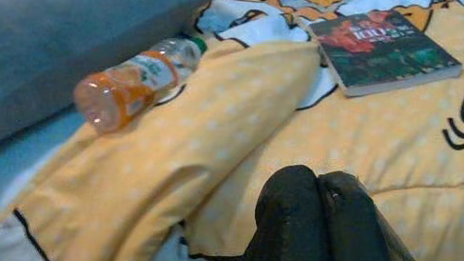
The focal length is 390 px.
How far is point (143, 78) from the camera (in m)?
0.40
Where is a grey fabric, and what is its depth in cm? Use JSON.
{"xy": [66, 14], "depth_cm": 43.0}
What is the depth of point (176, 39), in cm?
49.5
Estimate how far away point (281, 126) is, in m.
0.42
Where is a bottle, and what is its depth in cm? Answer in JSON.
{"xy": [112, 96], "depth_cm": 36.9}
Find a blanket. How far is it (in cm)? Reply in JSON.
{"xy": [125, 241], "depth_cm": 32.7}
